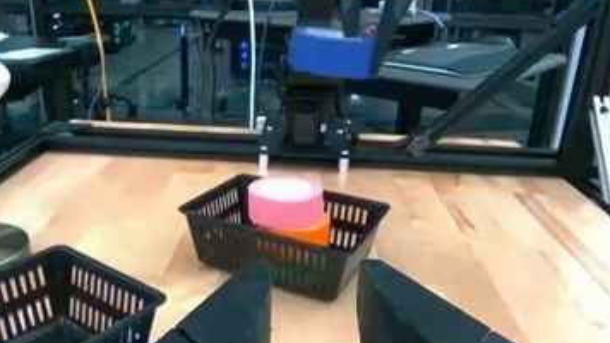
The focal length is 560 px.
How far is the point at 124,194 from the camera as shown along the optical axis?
2.097 ft

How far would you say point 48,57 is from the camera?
2143 millimetres

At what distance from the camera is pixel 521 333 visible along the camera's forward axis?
0.427m

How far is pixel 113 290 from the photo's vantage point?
36.1 cm

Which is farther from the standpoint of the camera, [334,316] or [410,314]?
[334,316]

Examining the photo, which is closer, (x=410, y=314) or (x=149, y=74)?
(x=410, y=314)

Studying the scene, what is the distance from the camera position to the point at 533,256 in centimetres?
55.0

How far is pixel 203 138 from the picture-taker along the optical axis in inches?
32.61

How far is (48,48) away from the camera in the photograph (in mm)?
2211

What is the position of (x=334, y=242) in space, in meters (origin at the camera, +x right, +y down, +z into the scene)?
(0.027, 0.067, 0.520)

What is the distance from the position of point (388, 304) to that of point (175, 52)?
11.870ft

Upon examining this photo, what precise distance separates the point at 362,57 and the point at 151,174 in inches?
16.43

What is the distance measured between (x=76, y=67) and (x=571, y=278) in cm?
228.4

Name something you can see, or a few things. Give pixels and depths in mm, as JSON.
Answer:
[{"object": "basket", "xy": [281, 244], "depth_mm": 434}]

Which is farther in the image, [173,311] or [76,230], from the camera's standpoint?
[76,230]

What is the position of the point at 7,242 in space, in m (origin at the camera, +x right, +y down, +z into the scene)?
(-0.263, 0.063, 0.467)

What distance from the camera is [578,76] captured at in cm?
74.9

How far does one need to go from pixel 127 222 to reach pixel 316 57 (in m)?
0.298
